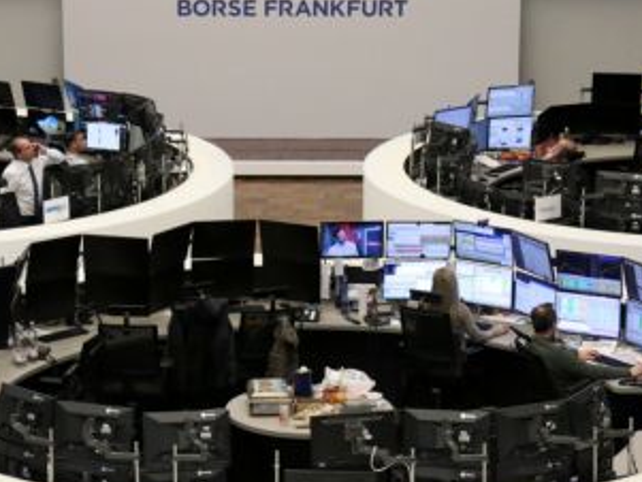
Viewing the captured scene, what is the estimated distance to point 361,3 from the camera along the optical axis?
1925 cm

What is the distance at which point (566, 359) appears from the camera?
11391 mm

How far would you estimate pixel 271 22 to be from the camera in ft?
63.4

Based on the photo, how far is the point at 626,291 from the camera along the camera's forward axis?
38.8 feet

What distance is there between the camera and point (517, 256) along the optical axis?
1248 cm

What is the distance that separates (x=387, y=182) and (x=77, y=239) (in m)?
3.32

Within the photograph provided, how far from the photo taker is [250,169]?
19536 mm

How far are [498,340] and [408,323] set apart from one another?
541 millimetres

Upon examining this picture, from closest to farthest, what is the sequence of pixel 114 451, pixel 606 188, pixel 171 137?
pixel 114 451 → pixel 606 188 → pixel 171 137

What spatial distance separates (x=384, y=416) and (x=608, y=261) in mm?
2797

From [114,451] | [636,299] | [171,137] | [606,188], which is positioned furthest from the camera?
[171,137]

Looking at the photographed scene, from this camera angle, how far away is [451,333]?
11863mm

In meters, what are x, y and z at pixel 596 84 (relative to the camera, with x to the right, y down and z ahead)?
(2.21, -1.26, 17.29)

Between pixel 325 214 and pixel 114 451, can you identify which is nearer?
pixel 114 451

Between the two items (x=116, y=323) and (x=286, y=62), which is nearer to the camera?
(x=116, y=323)

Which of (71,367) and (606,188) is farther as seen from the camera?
(606,188)

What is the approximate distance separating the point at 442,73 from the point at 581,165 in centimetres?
360

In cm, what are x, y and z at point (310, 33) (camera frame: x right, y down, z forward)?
(-10, -187, 1937)

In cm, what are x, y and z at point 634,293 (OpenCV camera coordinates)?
(172, 29, 1176)

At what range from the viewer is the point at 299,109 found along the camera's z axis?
1971cm

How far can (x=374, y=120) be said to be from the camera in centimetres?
1974

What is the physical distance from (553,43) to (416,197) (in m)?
5.42

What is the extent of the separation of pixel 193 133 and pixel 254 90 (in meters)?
0.68
